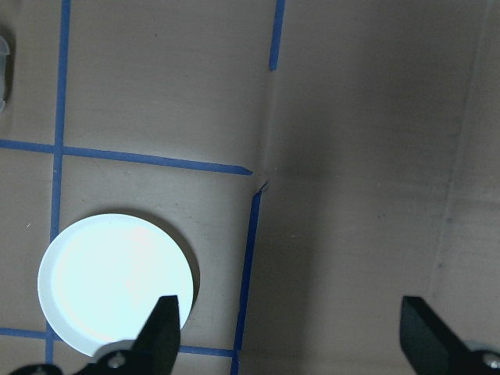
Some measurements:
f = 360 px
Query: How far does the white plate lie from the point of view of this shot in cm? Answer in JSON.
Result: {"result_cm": 44.1}
